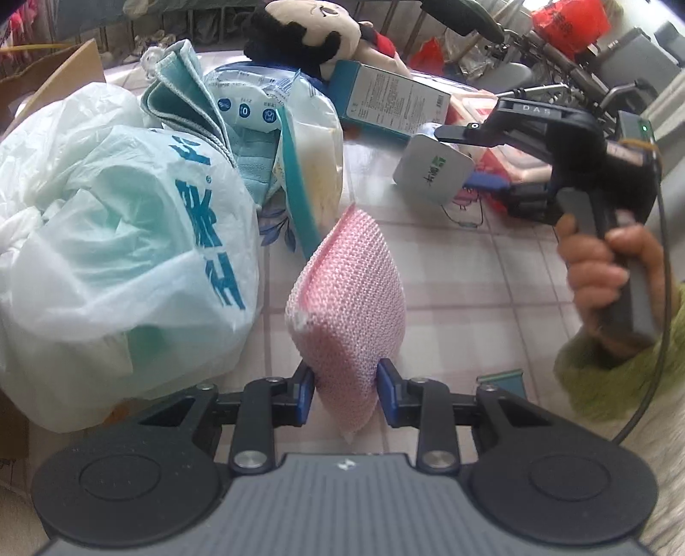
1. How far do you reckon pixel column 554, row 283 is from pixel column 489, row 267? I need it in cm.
9.9 cm
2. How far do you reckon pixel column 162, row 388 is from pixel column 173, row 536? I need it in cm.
11.0 cm
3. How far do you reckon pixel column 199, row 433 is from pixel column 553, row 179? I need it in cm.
27.1 cm
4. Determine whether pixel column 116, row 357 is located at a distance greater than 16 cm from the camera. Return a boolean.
false
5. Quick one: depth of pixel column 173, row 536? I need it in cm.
3.5 cm
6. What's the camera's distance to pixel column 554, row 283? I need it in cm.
30.0 cm
